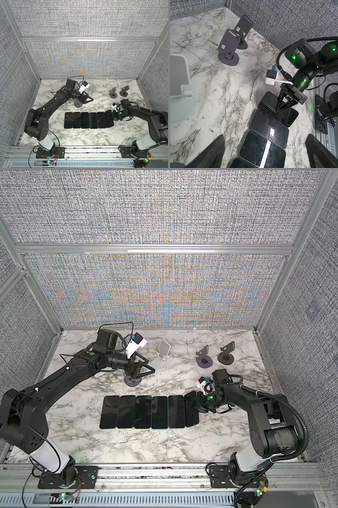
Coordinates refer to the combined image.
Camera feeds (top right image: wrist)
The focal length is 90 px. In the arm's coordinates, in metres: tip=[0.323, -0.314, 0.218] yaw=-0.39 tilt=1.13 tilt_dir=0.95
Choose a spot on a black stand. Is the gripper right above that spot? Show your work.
Black stand: at (245, 24)
Going straight down, the gripper lands at: (229, 151)
Offset right in the image ≈ -0.039 m, after correcting for the viewing angle (in raw pixels, the point is right of the landing spot)
Offset up in the image ≈ 0.421 m
Image right, in the arm's axes = (cos(yaw), sin(yaw)) = (cos(-0.39), sin(-0.39)) = (0.925, -0.380)
Image up, in the arm's axes = (-sin(yaw), cos(yaw)) = (0.380, 0.925)
Move = offset right × image right + offset up × image up = -0.039 × (0.925, -0.380) + 0.421 × (0.380, 0.925) = (0.124, 0.404) m
Goal = tip + move = (0.323, -0.314) + (0.124, 0.404) = (0.447, 0.090) m
Distance to move = √(0.124² + 0.404²) = 0.423 m
Lined up (within 0.02 m)? 0.423 ≥ 0.02, so no
